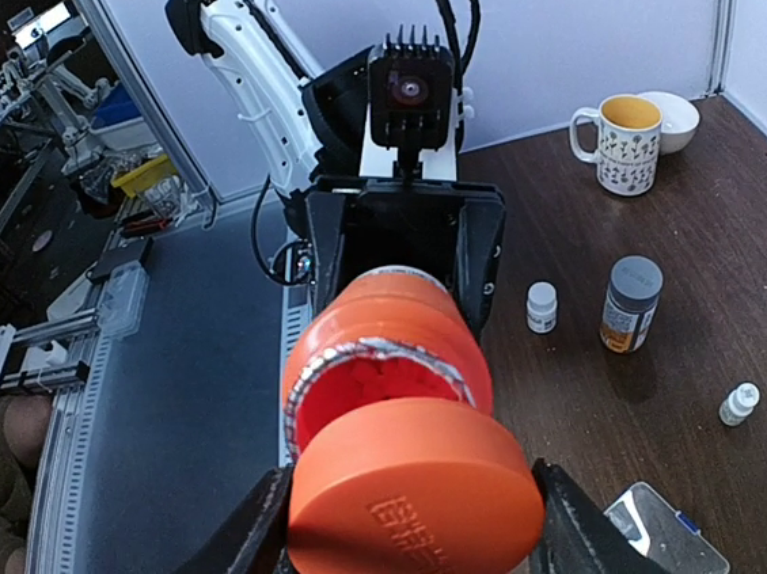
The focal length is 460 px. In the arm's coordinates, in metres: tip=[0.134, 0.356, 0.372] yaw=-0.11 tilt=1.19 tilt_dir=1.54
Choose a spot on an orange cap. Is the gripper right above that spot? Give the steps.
Orange cap: pixel (416, 485)
Spot straight below the gripper: (416, 491)
Offset right in the image ~ 0.005 m
Offset up in the image ~ -0.006 m
Image right, in the arm's axes = (cos(yaw), sin(yaw)) = (cos(-0.11), sin(-0.11)) = (0.994, -0.110)
Image up, in the arm's axes = (-sin(yaw), cos(yaw)) = (0.110, 0.994)
Move = offset right * image right + offset up * image up = 0.005 * (0.994, -0.110) + (-0.006) * (0.110, 0.994) = (0.004, -0.007) m
Goal = tip + move = (0.134, 0.356) + (0.004, -0.007) = (0.138, 0.349) m
Length of the move = sqrt(0.004**2 + (-0.007)**2) = 0.008 m
Lined up (within 0.02 m)? 0.008 < 0.02, so yes
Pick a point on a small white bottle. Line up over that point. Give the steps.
Small white bottle: pixel (737, 407)
Spot straight below the gripper: (416, 491)
Offset right in the image ~ 0.253 m
Offset up in the image ~ 0.102 m
Image right, in the arm's axes = (cos(yaw), sin(yaw)) = (cos(-0.11), sin(-0.11)) = (0.994, -0.110)
Image up, in the arm's axes = (-sin(yaw), cos(yaw)) = (0.110, 0.994)
Move = offset right * image right + offset up * image up = 0.253 * (0.994, -0.110) + 0.102 * (0.110, 0.994) = (0.263, 0.074) m
Goal = tip + move = (0.134, 0.356) + (0.263, 0.074) = (0.397, 0.430) m
Length of the move = sqrt(0.263**2 + 0.074**2) = 0.273 m
Lined up already (within 0.02 m)? 0.273 >= 0.02, so no
